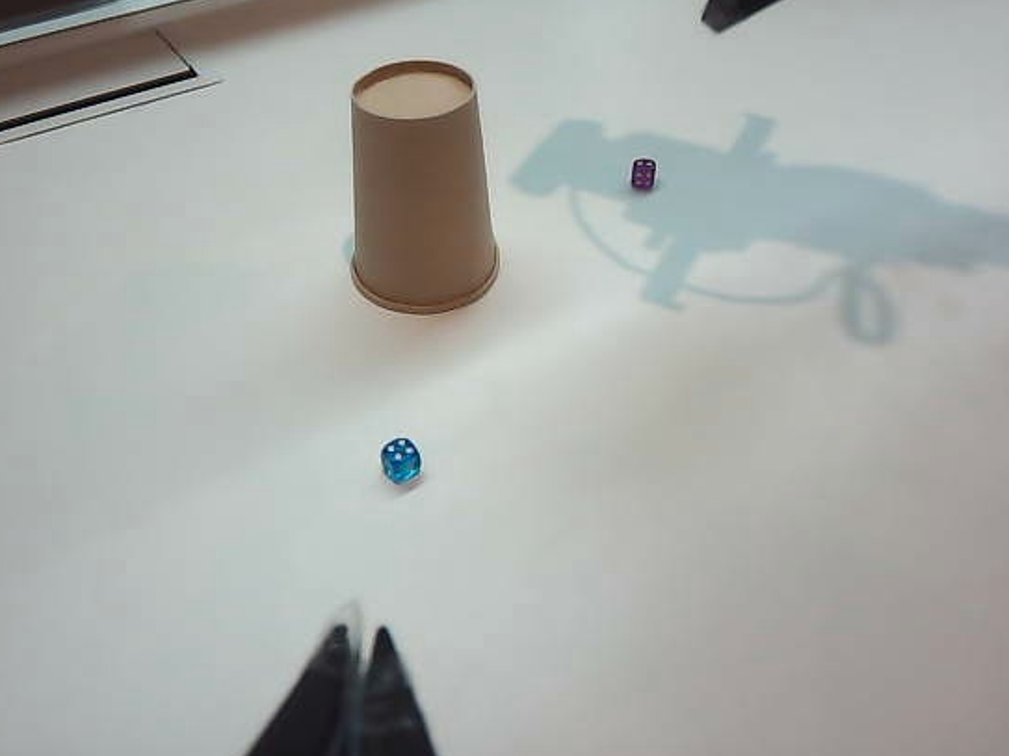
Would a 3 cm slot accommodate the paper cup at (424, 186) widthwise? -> nope
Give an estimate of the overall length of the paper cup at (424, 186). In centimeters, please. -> I make the paper cup at (424, 186) about 11.2 cm.
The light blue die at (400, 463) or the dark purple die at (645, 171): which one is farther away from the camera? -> the dark purple die
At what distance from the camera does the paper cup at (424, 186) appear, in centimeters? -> Around 35.0 cm.
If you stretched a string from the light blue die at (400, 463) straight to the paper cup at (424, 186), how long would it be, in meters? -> 0.116 m
